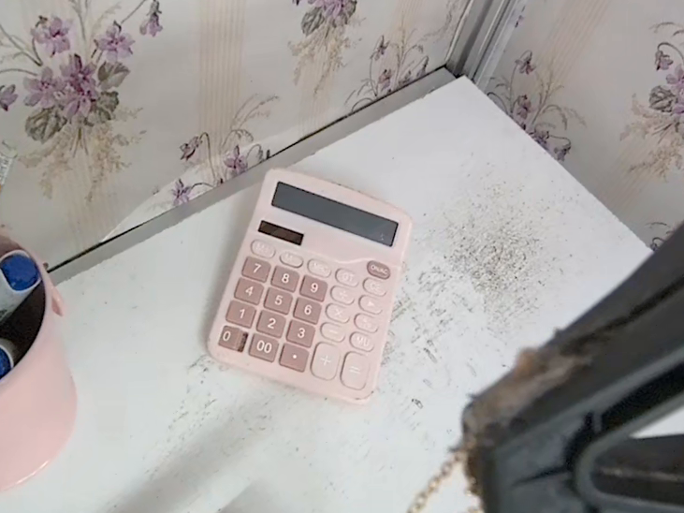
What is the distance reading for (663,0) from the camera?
0.550 metres

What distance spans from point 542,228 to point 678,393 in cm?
50.6

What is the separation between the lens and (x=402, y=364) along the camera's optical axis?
0.464m

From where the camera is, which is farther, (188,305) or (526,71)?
(526,71)

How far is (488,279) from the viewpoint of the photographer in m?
0.526

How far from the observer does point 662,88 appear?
58.2cm

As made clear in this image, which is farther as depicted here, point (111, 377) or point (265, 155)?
point (265, 155)

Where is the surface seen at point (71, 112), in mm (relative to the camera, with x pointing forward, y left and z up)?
(394, 166, 82)

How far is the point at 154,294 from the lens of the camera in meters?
0.450

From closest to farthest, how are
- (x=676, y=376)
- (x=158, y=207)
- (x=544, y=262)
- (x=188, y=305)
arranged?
1. (x=676, y=376)
2. (x=188, y=305)
3. (x=158, y=207)
4. (x=544, y=262)

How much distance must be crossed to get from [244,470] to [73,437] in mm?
105

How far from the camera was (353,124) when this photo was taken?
2.014ft

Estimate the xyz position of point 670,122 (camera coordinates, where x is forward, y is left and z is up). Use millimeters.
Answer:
(589, -310, 118)

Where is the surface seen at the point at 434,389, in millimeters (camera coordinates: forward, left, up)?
(458, -68, -92)

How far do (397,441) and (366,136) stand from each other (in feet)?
0.894

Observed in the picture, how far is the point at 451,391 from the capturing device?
461 millimetres

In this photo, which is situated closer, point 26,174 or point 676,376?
point 676,376

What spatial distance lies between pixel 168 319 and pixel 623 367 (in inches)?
15.39

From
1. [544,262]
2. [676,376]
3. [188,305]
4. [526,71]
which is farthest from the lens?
[526,71]

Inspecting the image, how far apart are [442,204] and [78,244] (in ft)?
0.982

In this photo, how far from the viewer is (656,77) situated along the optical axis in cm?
58.3

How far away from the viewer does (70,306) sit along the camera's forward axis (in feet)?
1.411

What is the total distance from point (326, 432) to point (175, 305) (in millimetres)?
135
